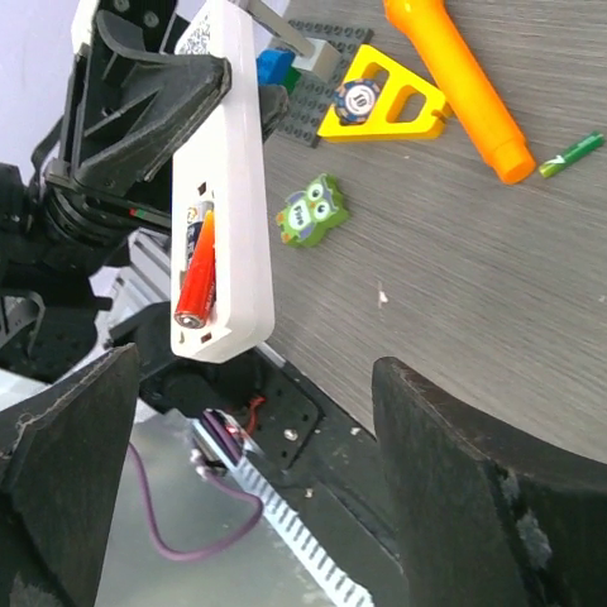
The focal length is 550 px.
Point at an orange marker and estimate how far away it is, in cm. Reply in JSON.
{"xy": [429, 32], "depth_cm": 44.7}
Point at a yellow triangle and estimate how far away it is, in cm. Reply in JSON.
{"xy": [381, 127], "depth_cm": 49.0}
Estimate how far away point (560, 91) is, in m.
0.401
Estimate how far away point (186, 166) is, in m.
0.211
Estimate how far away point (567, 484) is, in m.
0.062
